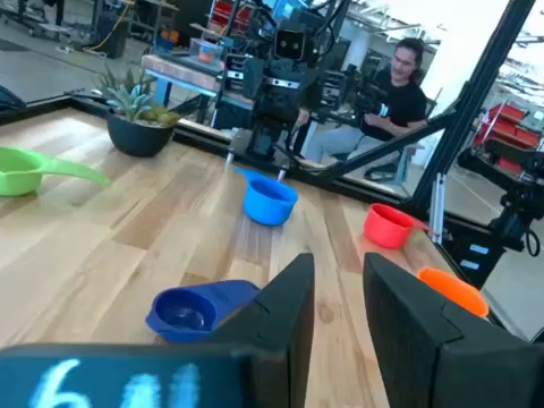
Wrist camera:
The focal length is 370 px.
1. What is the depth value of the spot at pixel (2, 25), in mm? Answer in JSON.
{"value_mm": 4969}
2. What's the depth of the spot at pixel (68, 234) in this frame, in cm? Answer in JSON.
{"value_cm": 38.8}
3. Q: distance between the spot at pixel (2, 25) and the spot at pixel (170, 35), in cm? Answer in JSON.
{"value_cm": 229.0}
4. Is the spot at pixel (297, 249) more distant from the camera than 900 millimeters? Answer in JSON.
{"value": false}
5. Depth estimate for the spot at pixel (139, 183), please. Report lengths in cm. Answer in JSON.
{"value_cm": 53.8}
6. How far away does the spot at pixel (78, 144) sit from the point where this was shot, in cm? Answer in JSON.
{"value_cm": 59.4}
